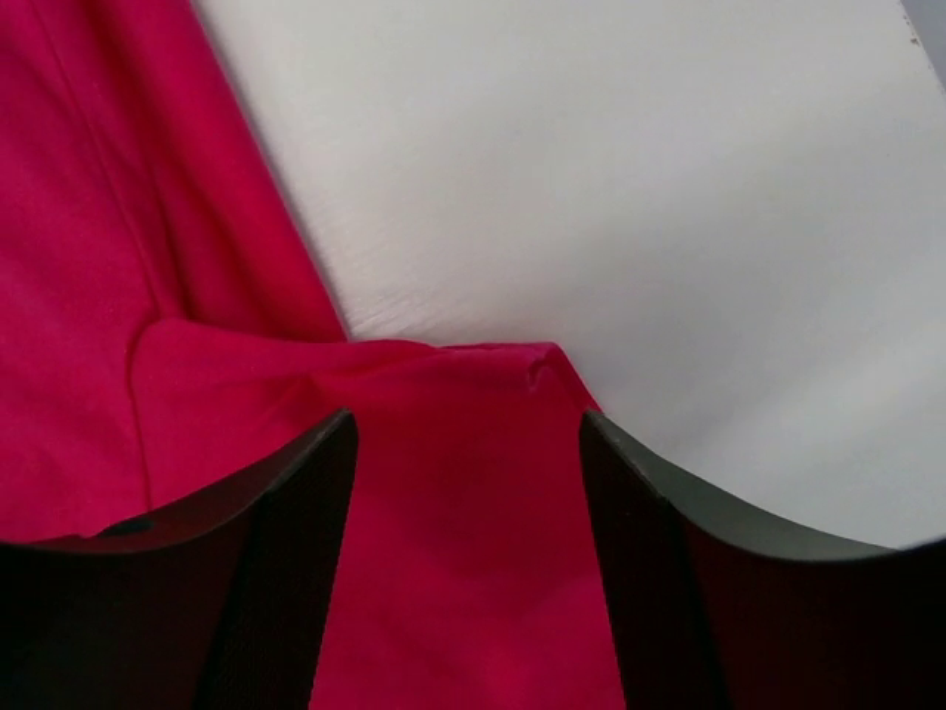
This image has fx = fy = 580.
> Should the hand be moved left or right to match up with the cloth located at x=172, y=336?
left
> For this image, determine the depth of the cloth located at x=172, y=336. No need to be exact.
7 inches
